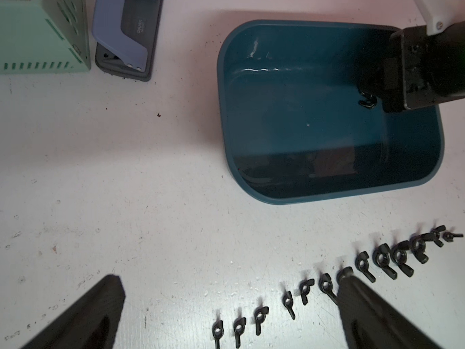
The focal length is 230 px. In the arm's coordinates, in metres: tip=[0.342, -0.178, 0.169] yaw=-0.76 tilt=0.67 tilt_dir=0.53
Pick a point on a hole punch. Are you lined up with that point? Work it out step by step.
Hole punch: at (128, 23)
Spot straight below the gripper: (198, 235)
Error right in the picture ~ -0.080 m
Error up in the picture ~ 0.209 m
Picture right, in the arm's axes = (cos(yaw), sin(yaw)) = (cos(-0.76), sin(-0.76)) = (0.725, -0.689)
Picture up, in the arm's axes = (-sin(yaw), cos(yaw)) = (0.689, 0.725)
Move = error right * picture right + error up * picture up = -0.080 * (0.725, -0.689) + 0.209 * (0.689, 0.725) = (0.086, 0.207) m
New position = tip + move = (0.342, -0.178) + (0.086, 0.207) = (0.428, 0.029) m
Length of the move = sqrt(0.086**2 + 0.207**2) = 0.224 m
Lined up (within 0.02 m)? 0.224 >= 0.02, so no
